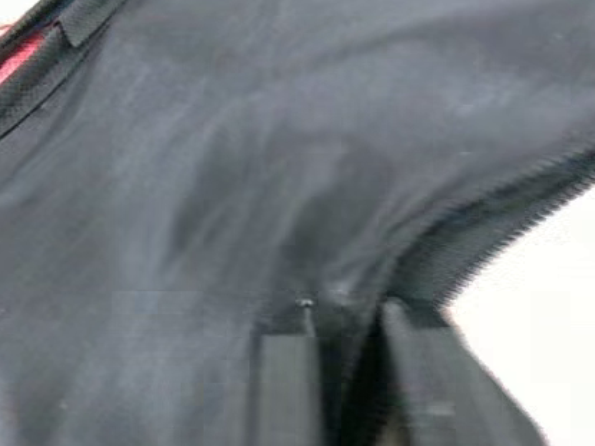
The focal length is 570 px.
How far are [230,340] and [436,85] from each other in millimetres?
70

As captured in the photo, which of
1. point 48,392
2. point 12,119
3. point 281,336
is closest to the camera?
point 281,336

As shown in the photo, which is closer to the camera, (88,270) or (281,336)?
(281,336)

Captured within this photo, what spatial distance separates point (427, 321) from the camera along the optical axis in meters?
0.088

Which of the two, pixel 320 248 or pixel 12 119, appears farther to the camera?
pixel 12 119

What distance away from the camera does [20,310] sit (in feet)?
0.393

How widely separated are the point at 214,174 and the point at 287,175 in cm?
1.8

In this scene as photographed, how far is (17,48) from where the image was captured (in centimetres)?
17.9

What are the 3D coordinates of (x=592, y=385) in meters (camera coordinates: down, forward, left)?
(0.027, 0.093, -0.050)

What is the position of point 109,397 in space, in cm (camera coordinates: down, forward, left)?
(3.4, 10.6, 3.6)

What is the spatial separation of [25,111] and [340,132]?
0.099 m

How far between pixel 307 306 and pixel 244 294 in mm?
14

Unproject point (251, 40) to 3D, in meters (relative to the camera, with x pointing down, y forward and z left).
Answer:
(-0.049, 0.158, 0.013)

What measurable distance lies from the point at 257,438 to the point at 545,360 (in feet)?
0.184

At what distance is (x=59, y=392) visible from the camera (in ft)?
0.358

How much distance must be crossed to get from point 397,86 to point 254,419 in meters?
0.087

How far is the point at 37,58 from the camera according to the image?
0.177 meters

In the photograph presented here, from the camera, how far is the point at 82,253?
12.6 centimetres

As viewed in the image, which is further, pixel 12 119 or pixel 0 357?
pixel 12 119

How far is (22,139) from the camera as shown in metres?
0.158

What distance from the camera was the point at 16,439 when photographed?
0.347 feet

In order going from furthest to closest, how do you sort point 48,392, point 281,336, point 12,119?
1. point 12,119
2. point 48,392
3. point 281,336

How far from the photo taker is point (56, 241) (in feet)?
0.423
